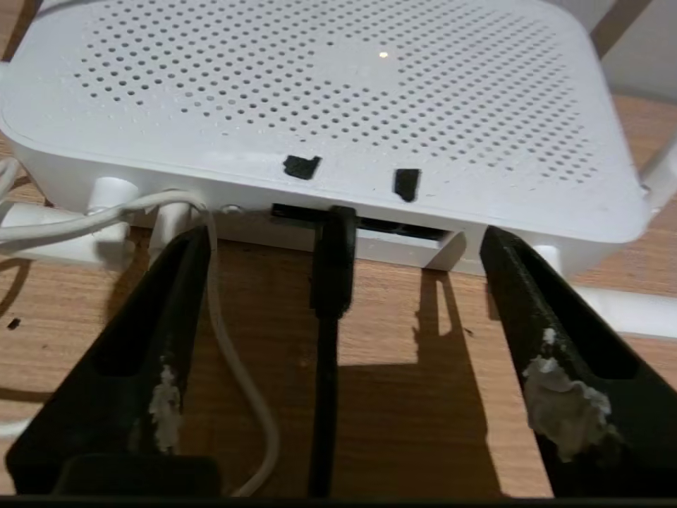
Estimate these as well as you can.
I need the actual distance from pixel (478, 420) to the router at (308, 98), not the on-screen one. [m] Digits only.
0.114
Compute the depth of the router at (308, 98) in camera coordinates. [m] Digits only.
0.143
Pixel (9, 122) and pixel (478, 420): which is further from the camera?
pixel (478, 420)
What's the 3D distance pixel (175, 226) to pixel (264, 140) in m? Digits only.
0.035
